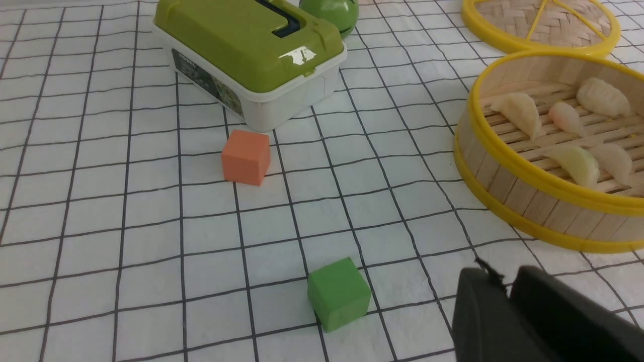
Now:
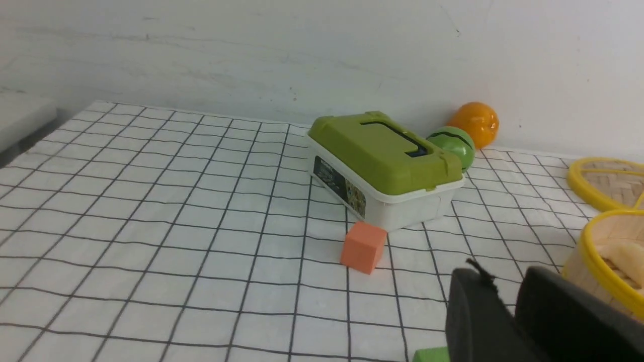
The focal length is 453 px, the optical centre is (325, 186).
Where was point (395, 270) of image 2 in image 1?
[287, 173]
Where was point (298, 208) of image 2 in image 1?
[166, 119]
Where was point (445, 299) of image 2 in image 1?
[340, 195]
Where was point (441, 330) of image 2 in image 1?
[339, 230]
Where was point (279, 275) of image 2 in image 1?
[157, 212]
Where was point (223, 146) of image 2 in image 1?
[59, 51]
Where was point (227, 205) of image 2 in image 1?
[79, 135]
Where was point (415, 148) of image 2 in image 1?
[285, 22]
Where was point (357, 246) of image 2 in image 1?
[237, 161]
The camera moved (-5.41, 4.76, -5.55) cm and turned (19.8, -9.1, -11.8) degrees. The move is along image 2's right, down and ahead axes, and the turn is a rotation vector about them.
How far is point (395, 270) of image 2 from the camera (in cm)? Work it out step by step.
In image 1: (287, 173)
Lens distortion: small
With the camera's turn undone = (287, 173) rotated by (-19.8, 9.1, 11.8) degrees = (346, 333)
Disparity in y = 333 - 270 = 63 px
Pixels from centre = 333 - 186 = 147 px
Depth = (focal length * move down - pixels from centre * move ahead) / disparity = (453 * 4.76 - 147 * (-5.55)) / 63 = (2156.28 - (-815.85)) / 63 = 2972.13 / 63 = 47.2 cm
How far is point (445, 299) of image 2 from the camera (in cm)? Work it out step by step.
In image 1: (340, 195)
Lens distortion: small
With the camera's turn undone = (340, 195) rotated by (-19.8, 9.1, 11.8) degrees = (397, 371)
Disparity in y = 371 - 299 = 72 px
Pixels from centre = 371 - 186 = 185 px
Depth = (focal length * move down - pixels from centre * move ahead) / disparity = (453 * 4.76 - 185 * (-5.55)) / 72 = (2156.28 - (-1026.75)) / 72 = 3183.03 / 72 = 44.2 cm
